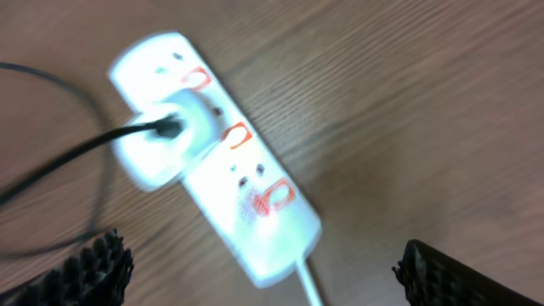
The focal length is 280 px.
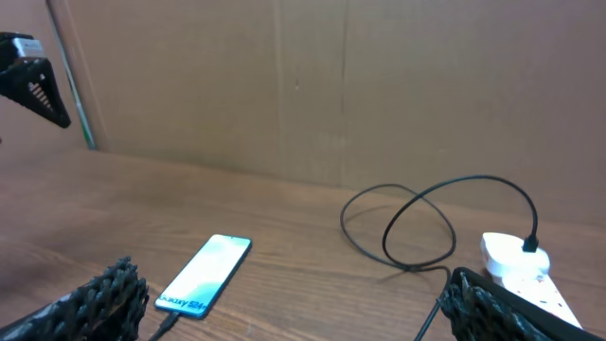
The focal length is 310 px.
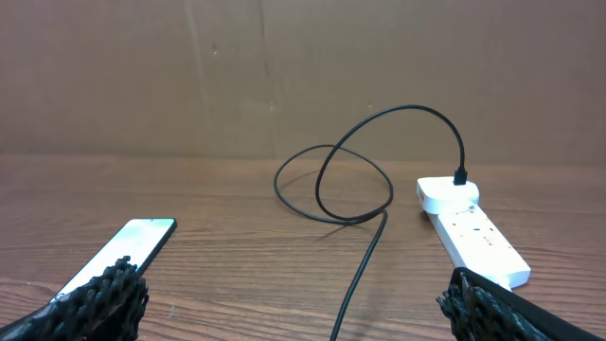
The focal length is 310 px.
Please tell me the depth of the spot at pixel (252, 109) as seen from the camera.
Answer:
Depth: 62.4 cm.
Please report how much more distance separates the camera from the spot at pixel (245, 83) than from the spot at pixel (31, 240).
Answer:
Just about 17.2 cm.
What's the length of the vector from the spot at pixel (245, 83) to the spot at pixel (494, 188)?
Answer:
Looks like 48.1 cm.
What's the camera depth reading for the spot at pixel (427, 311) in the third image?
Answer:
That's 29.5 cm.
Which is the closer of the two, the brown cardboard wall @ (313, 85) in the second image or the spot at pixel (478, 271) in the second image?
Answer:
That's the spot at pixel (478, 271) in the second image.
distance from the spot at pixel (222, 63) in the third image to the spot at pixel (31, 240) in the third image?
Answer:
Around 41.8 cm.
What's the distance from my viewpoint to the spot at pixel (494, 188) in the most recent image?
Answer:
That's 49.8 cm.
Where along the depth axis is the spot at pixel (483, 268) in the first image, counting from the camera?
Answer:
20.8 cm, roughly.
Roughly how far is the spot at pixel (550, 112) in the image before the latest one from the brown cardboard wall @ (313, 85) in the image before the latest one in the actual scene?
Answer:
Straight line: 41.6 cm.
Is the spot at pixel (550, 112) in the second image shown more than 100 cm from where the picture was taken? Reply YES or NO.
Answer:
NO
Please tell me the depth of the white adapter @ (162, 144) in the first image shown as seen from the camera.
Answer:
It's 18.3 cm away.
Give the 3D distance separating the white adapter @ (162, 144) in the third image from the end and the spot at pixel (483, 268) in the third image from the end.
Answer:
About 25.3 cm apart.
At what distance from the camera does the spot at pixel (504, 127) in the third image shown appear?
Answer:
Approximately 55.6 cm.
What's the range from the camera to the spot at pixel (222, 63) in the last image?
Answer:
Approximately 59.5 cm.
